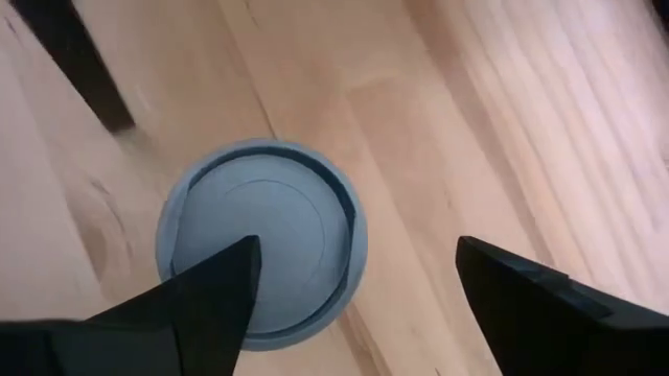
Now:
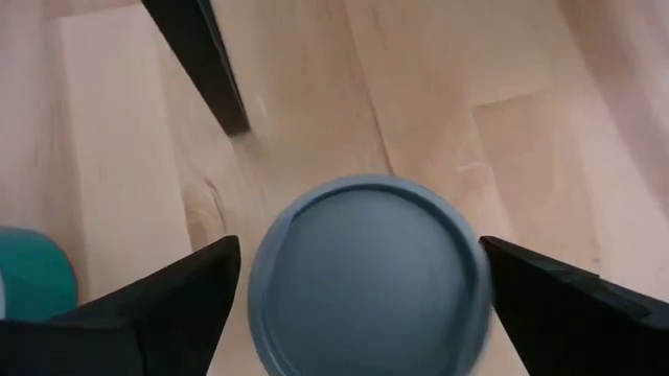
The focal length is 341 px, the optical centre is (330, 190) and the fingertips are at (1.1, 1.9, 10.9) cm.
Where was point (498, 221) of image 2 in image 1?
[377, 185]
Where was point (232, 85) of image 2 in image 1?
[108, 76]
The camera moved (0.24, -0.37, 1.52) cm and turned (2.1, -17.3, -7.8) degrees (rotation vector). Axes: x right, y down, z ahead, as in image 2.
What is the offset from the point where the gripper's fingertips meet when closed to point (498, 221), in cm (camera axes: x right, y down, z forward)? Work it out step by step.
Match in image 1: (377, 185)
Lens distortion: small
Corrected for the turn = (377, 185) rotated by (-2.1, 17.3, 7.8) degrees = (489, 212)
Shift in x = 489 - 498 = -9 px, too small to triangulate
Estimated depth: about 15.1 cm
Right of the camera = (x - centre x) * depth / focal length = (498 - 330) * 15.1 / 341 = 7.4 cm
Down from the camera = (y - centre y) * depth / focal length = (221 - 190) * 15.1 / 341 = 1.4 cm
Offset = (right, down, depth) - fingertips = (7.4, 1.4, 15.1) - (1.1, 1.9, 10.9) = (6.3, -0.5, 4.2) cm
Between the fingers? no
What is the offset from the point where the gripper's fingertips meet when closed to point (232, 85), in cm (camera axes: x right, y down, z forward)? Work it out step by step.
Match in image 1: (108, 76)
Lens distortion: small
Corrected for the turn = (108, 76) rotated by (-2.1, 17.3, 7.8) degrees = (249, 84)
Shift in x = 249 - 232 = 17 px
Pixels from centre = 249 - 330 = -81 px
Depth = (focal length * move right - pixels from centre * move ahead) / shift = (341 * 0.24 - (-81) * 1.52) / 17 = (81.84 - (-123.12)) / 17 = 204.96 / 17 = 12.1 cm
Right of the camera = (x - centre x) * depth / focal length = (232 - 330) * 12.1 / 341 = -3.5 cm
Down from the camera = (y - centre y) * depth / focal length = (85 - 190) * 12.1 / 341 = -3.7 cm
Offset = (right, down, depth) - fingertips = (-3.5, -3.7, 12.1) - (1.1, 1.9, 10.9) = (-4.6, -5.6, 1.2) cm
Between the fingers? no
